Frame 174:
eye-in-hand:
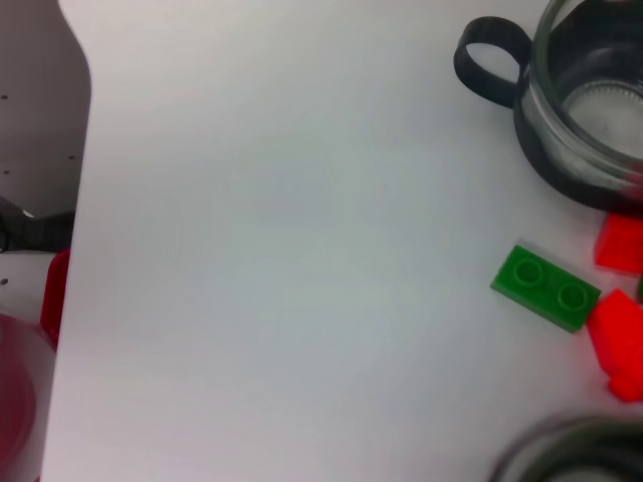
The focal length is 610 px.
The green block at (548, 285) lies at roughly 20.7 cm from the camera.
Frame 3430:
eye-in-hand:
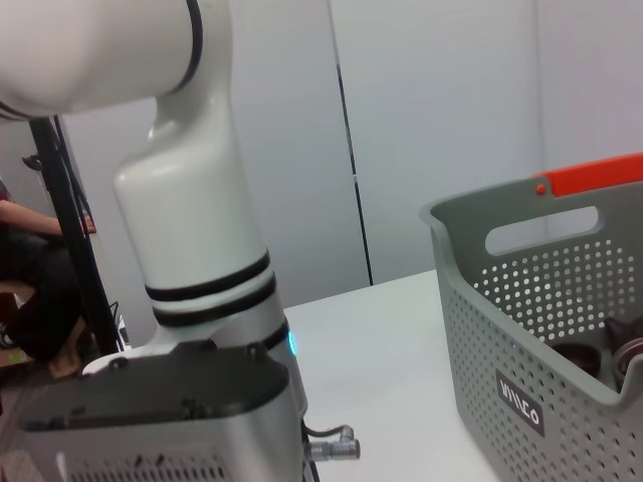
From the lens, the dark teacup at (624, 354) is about 44.0 cm away.
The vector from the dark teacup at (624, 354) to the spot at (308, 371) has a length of 33.2 cm.
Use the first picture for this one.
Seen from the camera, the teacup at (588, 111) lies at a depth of 22.8 cm.
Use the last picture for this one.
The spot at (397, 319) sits 74.7 cm from the camera.
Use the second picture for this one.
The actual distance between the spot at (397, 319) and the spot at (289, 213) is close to 27.1 cm.
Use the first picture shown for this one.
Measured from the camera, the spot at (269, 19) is 25.5 cm away.
